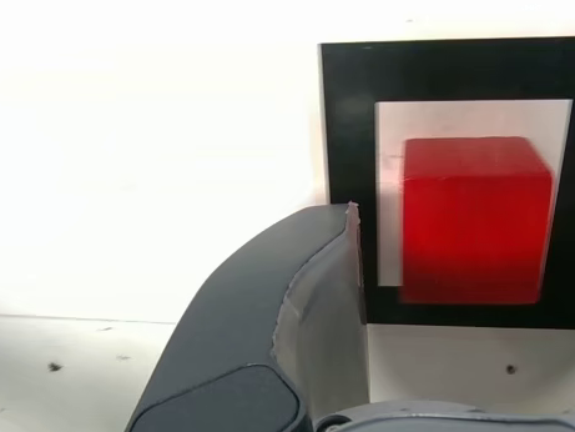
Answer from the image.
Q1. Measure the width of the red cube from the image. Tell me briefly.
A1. The breadth of the red cube is about 3.9 centimeters.

